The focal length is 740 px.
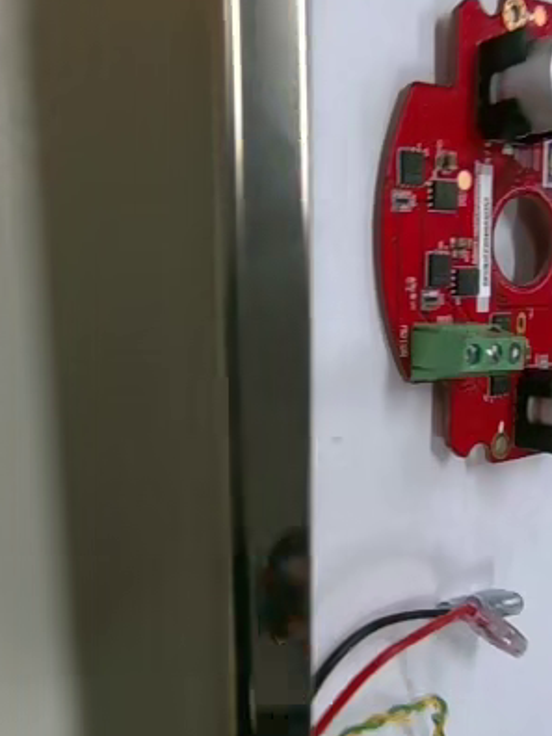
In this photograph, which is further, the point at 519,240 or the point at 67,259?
the point at 519,240

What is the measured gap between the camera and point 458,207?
127 millimetres

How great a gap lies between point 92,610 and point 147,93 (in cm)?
8.1

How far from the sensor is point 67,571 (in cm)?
11.3

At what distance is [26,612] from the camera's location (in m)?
0.110

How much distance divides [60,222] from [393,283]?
2.07 inches

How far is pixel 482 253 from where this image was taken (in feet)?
0.425

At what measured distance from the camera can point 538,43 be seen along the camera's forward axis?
119 mm

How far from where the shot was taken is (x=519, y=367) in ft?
0.441

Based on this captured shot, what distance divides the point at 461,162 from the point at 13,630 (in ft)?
0.342

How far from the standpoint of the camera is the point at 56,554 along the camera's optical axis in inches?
4.41

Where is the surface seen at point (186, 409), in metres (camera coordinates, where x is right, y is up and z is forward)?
(-0.015, -0.007, 0.124)

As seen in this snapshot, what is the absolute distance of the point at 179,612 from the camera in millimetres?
126

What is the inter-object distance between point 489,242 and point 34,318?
0.077 m

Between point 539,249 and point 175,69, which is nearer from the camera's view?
point 175,69

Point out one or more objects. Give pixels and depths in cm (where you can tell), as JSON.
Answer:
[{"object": "yellow twisted cable", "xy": [383, 720]}, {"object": "round red circuit board", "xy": [523, 233], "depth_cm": 14.3}]

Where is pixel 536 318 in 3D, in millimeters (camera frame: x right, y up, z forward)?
(50, 9, 141)
